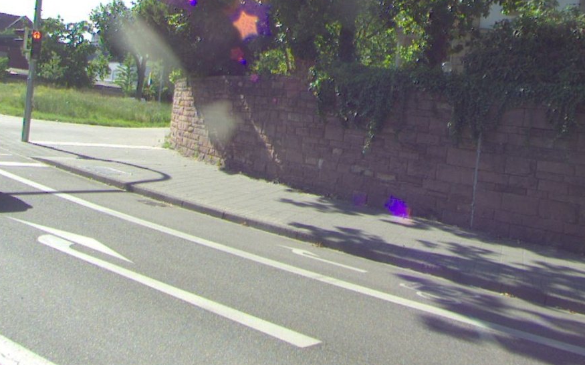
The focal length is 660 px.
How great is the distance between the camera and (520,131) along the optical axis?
10.7 m

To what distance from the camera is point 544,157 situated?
10411 mm

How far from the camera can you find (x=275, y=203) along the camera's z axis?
39.7ft

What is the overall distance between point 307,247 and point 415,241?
1.79 meters

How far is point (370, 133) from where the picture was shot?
41.3ft

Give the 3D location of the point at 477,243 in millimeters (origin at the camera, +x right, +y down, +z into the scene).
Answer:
(2814, 891, 10143)

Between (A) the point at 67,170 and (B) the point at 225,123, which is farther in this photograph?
(B) the point at 225,123

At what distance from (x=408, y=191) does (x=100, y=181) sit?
602cm

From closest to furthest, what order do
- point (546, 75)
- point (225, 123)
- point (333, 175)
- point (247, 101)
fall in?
point (546, 75)
point (333, 175)
point (247, 101)
point (225, 123)

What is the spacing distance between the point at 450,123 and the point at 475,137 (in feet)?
1.97

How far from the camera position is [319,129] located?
1404 centimetres

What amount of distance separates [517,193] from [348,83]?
13.1 feet

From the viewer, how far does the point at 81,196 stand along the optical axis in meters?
10.7

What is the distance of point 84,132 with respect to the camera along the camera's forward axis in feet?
83.1

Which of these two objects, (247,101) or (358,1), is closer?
(358,1)

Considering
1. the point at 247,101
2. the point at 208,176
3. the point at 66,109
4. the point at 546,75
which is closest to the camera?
the point at 546,75

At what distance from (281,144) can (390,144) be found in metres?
3.35

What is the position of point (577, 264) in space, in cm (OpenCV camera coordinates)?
(398, 109, 934)

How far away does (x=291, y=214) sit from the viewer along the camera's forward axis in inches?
432

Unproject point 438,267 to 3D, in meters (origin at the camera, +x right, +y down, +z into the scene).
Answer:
(1.81, 1.01, 8.31)

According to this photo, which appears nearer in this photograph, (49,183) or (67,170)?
(49,183)

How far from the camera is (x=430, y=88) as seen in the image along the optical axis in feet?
38.7

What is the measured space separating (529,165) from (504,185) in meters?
0.52
